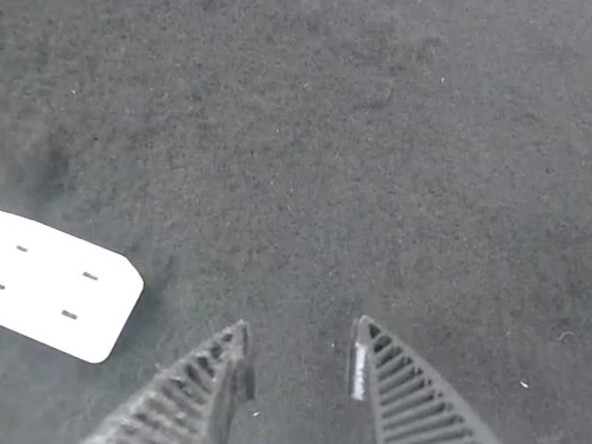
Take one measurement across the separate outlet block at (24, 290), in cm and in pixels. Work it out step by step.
True span ≈ 3.1 cm
Opposite edges: (8, 329), (51, 228)
Span in pixels = √((51 − 8)² + (329 − 228)²) = 110 px
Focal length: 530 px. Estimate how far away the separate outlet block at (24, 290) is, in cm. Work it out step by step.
Depth = focal length × true span / span in pixels = 530 × 3.1 / 110 = 14.9 cm
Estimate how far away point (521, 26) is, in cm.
22.6
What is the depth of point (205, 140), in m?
0.19
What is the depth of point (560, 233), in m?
0.19
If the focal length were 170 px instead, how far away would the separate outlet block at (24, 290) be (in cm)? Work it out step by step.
Depth = focal length × true span / span in pixels = 170 × 3.1 / 110 = 4.8 cm
